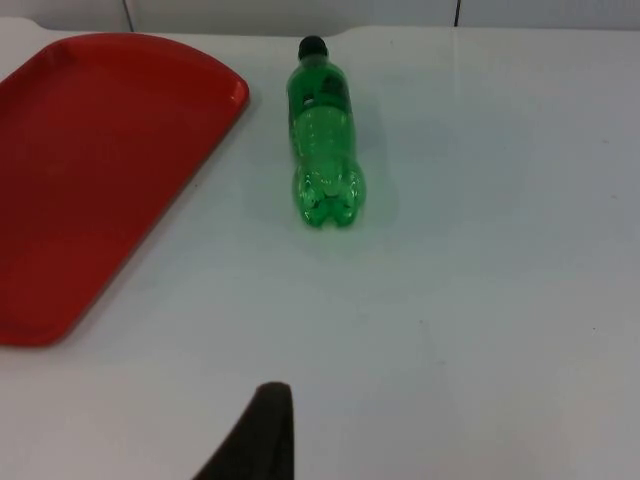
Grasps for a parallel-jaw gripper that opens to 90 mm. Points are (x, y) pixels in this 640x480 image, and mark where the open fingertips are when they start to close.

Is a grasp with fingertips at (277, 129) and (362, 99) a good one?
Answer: Yes

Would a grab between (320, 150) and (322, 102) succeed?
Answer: No

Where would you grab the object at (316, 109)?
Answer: [[280, 120], [361, 114]]

